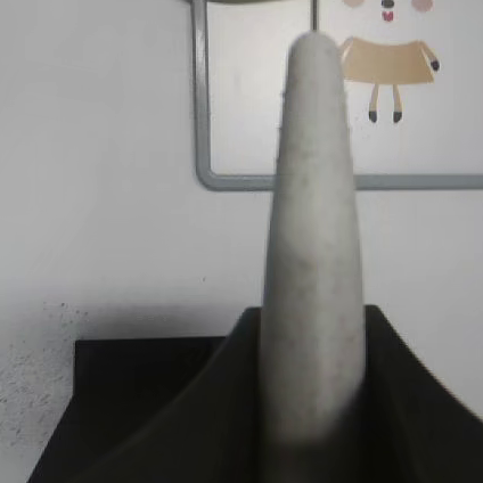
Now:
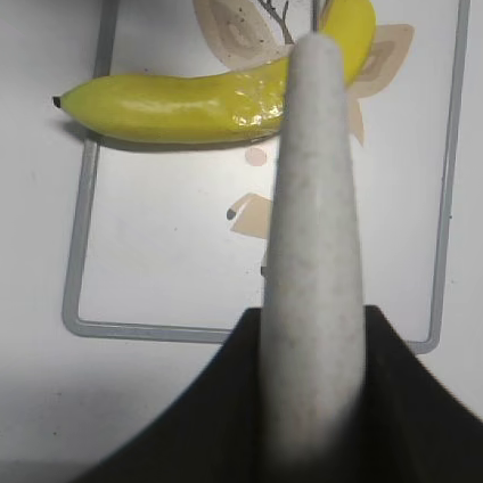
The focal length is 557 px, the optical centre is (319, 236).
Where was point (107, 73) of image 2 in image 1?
out of view
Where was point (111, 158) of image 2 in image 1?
[217, 13]
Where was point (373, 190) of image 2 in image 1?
[472, 21]
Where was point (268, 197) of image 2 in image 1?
[370, 40]
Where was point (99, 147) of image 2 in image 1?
[206, 2]
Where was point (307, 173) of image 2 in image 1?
moved
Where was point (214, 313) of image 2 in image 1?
hidden
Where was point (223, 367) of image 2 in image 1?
on the gripper
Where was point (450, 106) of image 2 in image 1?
out of view
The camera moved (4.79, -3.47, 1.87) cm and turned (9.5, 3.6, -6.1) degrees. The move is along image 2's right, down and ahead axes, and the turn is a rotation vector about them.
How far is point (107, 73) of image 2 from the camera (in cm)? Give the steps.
Same point in image 1: out of view, so can't triangulate
Depth by eye ≈ 31.1 cm
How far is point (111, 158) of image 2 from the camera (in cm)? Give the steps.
Same point in image 1: (217, 13)
Lens distortion: small
With the camera's turn undone = (217, 13) rotated by (-9.5, -3.6, 6.1) degrees = (205, 101)
Disparity in x = 205 - 111 = 94 px
Pixels from centre = 205 - 319 = -114 px
Depth = (focal length * move right - pixels from centre * move ahead) / disparity = (557 * 4.79 - (-114) * 1.87) / 94 = (2668.03 - (-213.18)) / 94 = 2881.21 / 94 = 30.7 cm
